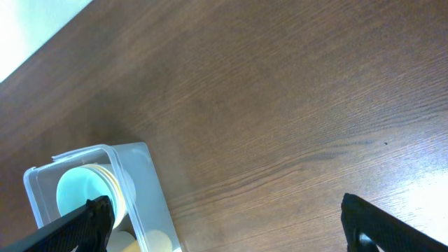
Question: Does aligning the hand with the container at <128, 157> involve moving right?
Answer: no

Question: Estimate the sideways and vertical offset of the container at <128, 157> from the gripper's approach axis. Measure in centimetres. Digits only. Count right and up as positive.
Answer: -14.1, -11.3

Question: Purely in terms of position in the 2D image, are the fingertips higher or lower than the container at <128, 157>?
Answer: lower

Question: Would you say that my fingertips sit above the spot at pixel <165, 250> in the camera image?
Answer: yes

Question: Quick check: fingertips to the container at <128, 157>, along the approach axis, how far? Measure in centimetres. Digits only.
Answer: 21.6

